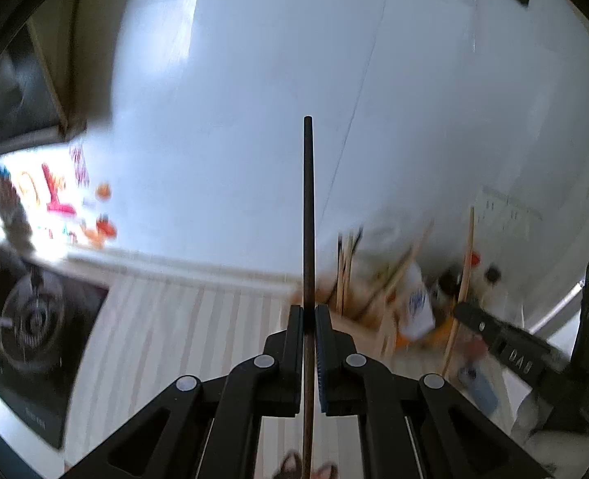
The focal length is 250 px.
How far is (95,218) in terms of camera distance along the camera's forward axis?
0.401 m

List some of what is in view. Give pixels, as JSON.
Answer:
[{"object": "dark chopstick", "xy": [308, 213]}]

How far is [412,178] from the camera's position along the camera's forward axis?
1.136 ft

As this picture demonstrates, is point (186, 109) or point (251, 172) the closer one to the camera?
point (186, 109)

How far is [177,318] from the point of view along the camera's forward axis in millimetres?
428

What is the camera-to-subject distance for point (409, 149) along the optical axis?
0.315m

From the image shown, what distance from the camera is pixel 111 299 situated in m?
0.416

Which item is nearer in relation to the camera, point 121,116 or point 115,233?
point 121,116

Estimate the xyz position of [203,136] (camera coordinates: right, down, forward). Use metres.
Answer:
(-0.127, -0.142, 0.310)

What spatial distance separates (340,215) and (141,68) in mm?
381

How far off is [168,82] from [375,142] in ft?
0.966

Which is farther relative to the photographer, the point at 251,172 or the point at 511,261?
the point at 511,261

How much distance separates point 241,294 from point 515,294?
0.747 meters

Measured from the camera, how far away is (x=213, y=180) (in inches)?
14.11

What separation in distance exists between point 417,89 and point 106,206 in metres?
0.554

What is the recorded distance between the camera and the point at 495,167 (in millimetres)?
313

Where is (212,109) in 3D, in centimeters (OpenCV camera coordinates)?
(-11.0, -17.1, 28.4)

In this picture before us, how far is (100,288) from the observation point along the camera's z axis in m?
0.427
